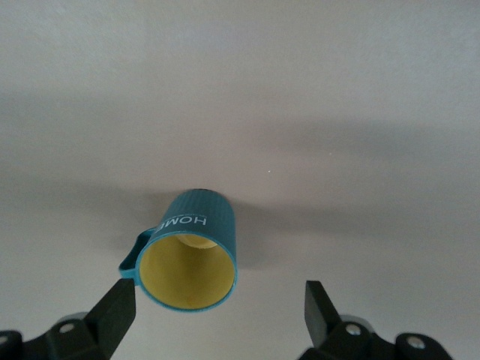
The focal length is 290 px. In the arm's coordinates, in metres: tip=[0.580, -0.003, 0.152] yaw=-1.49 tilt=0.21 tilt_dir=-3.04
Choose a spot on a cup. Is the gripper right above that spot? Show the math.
Cup: pixel (196, 251)
Spot straight below the gripper: (229, 190)
Gap right in the image ≈ -0.038 m
Gap up in the image ≈ -0.073 m
Image right, in the arm's axes = (cos(yaw), sin(yaw)) = (cos(-1.49), sin(-1.49)) = (0.081, -0.997)
Image up, in the arm's axes = (-sin(yaw), cos(yaw)) = (0.997, 0.081)
Move = gap right * image right + gap up * image up = -0.038 * (0.081, -0.997) + (-0.073) * (0.997, 0.081) = (-0.076, 0.032) m
Goal = tip + move = (0.580, -0.003) + (-0.076, 0.032) = (0.504, 0.029) m
Distance to move = sqrt((-0.076)^2 + 0.032^2) = 0.082 m
Lined up (within 0.02 m)? 0.082 >= 0.02, so no
